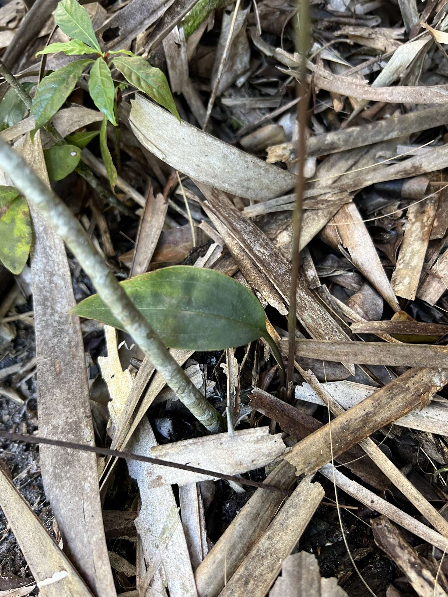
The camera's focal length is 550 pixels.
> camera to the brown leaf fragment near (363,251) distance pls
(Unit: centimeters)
~32.7 cm
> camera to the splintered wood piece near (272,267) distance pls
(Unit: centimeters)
~31.8 cm
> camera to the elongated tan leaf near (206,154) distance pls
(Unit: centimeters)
~32.9 cm
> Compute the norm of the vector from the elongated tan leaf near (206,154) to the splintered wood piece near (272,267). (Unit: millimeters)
~79 mm
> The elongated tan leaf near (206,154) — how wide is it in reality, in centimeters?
~2.7 cm
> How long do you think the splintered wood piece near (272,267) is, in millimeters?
~144 mm
